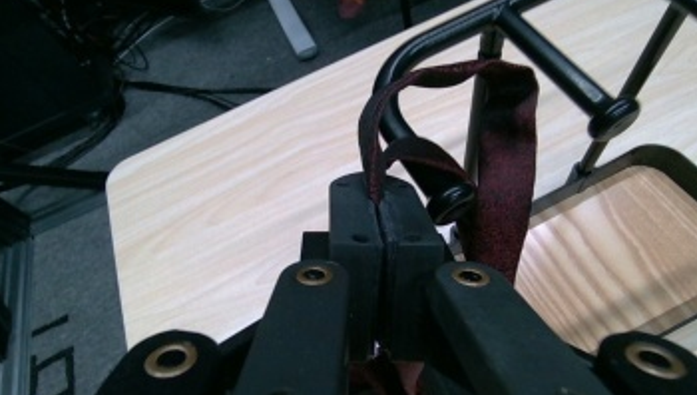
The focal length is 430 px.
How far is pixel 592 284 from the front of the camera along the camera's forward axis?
258 millimetres

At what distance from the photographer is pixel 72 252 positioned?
1.16 m

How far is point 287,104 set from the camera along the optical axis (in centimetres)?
40.2

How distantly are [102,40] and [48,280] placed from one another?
863 mm

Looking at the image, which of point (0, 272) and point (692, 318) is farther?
point (0, 272)

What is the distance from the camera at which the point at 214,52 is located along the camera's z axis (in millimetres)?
1477

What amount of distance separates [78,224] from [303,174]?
112.4 cm

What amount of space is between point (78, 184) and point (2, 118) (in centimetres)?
32.5

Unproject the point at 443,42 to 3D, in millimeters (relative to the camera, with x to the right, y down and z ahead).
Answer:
(25, -41, 117)

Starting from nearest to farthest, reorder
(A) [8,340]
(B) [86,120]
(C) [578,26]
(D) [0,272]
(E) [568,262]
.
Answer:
(E) [568,262] → (C) [578,26] → (A) [8,340] → (D) [0,272] → (B) [86,120]

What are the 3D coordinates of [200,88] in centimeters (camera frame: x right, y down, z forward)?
(-47.8, -34.9, 139.1)

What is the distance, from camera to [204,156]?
0.39 metres

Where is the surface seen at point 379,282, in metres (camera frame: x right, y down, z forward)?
(0.006, 0.017, 0.088)

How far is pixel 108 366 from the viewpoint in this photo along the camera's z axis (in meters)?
0.96

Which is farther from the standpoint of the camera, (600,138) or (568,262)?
(568,262)

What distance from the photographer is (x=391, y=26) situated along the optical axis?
1351 millimetres

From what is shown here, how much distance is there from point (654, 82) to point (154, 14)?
170.7 cm

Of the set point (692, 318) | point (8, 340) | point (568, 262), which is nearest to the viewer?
point (692, 318)

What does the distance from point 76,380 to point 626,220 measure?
1.12 meters

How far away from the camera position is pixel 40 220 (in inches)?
48.78

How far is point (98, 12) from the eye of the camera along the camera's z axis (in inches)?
60.92

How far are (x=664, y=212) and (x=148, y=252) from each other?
36.7 centimetres

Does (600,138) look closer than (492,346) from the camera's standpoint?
No
